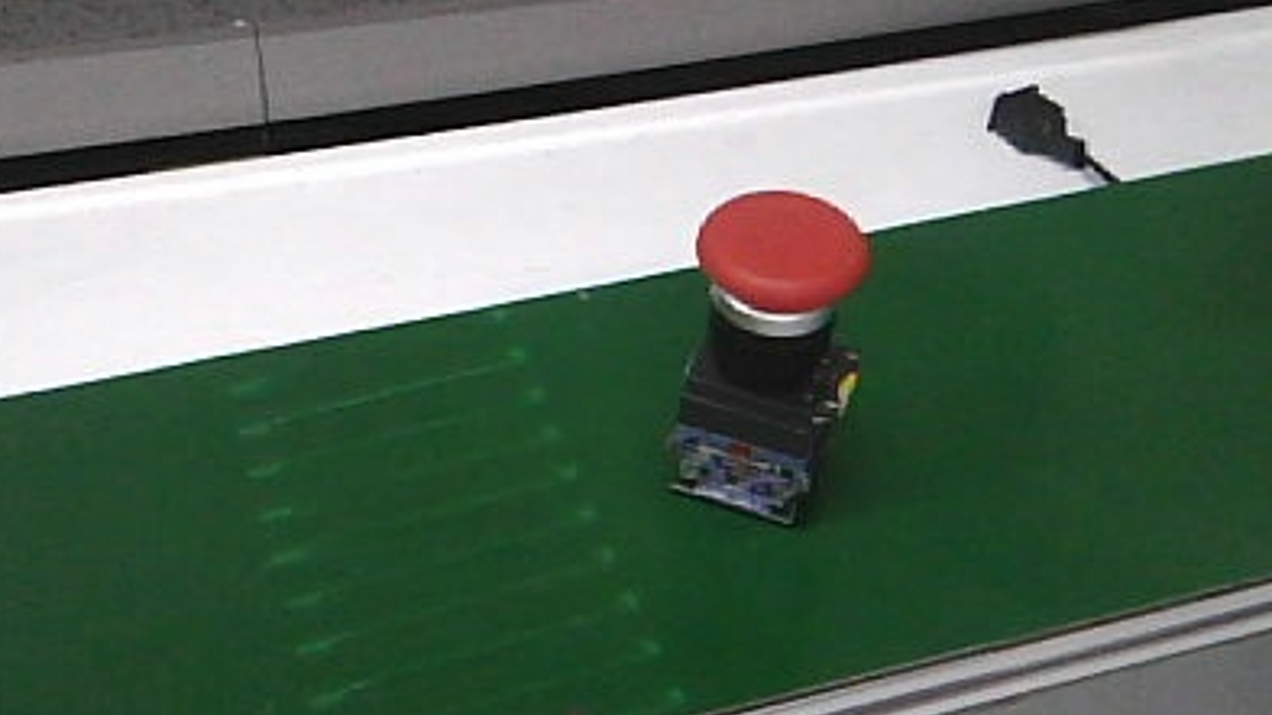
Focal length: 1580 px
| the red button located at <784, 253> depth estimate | 33.6 centimetres |
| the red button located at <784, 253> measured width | 3.6 centimetres |
